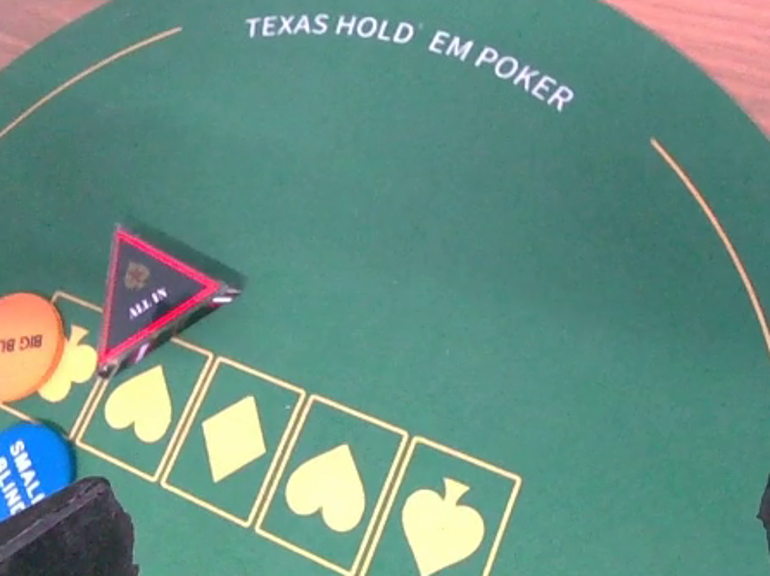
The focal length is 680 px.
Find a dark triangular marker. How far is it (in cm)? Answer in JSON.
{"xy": [156, 295], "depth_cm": 28.3}
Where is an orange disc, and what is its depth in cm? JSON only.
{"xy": [14, 344], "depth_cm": 29.8}
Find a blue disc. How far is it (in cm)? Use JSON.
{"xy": [25, 464], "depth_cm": 27.9}
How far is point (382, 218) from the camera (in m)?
0.285
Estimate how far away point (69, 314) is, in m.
0.301
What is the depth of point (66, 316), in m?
0.301
